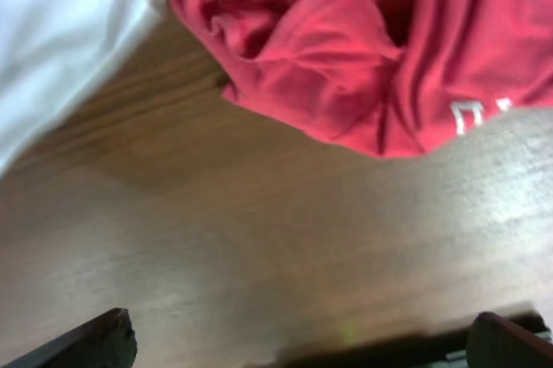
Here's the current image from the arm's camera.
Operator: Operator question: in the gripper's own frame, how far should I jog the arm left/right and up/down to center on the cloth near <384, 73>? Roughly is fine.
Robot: 5 centimeters to the right, 5 centimeters up
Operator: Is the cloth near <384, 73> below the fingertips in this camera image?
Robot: no
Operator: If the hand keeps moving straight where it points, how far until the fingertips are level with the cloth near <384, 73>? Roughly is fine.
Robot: 18 centimeters
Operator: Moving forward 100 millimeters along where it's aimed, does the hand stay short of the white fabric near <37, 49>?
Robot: yes
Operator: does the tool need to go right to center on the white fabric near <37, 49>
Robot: no
